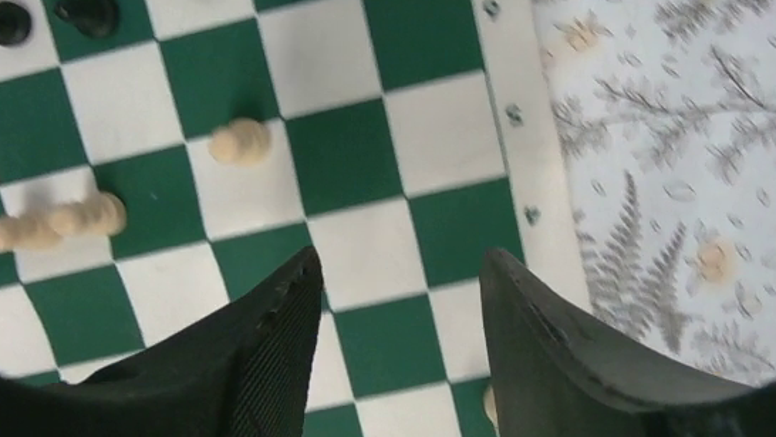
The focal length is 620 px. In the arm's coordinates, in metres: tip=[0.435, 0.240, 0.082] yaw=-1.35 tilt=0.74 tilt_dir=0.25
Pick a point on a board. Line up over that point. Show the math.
Board: at (375, 56)
Spot straight below the gripper: (410, 208)
Error right in the image ≈ -0.012 m
Error up in the image ≈ 0.054 m
Image right, in the arm's axes = (cos(yaw), sin(yaw)) = (cos(-1.35), sin(-1.35)) = (0.219, -0.976)
Image up, in the arm's axes = (-sin(yaw), cos(yaw)) = (0.976, 0.219)
Move = error right * image right + error up * image up = -0.012 * (0.219, -0.976) + 0.054 * (0.976, 0.219) = (0.050, 0.024) m
Goal = tip + move = (0.435, 0.240) + (0.050, 0.024) = (0.485, 0.264) m
Distance to move = sqrt(0.050^2 + 0.024^2) = 0.055 m
Lined up before moving (within 0.02 m)? 0.055 >= 0.02, so no
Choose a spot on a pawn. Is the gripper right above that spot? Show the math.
Pawn: at (3, 22)
Spot straight below the gripper: (410, 208)
Error right in the image ≈ -0.139 m
Error up in the image ≈ 0.067 m
Image right, in the arm's axes = (cos(yaw), sin(yaw)) = (cos(-1.35), sin(-1.35)) = (0.219, -0.976)
Image up, in the arm's axes = (-sin(yaw), cos(yaw)) = (0.976, 0.219)
Move = error right * image right + error up * image up = -0.139 * (0.219, -0.976) + 0.067 * (0.976, 0.219) = (0.035, 0.150) m
Goal = tip + move = (0.435, 0.240) + (0.035, 0.150) = (0.470, 0.390) m
Distance to move = sqrt(0.035^2 + 0.150^2) = 0.154 m
Lined up (within 0.02 m)? 0.154 >= 0.02, so no
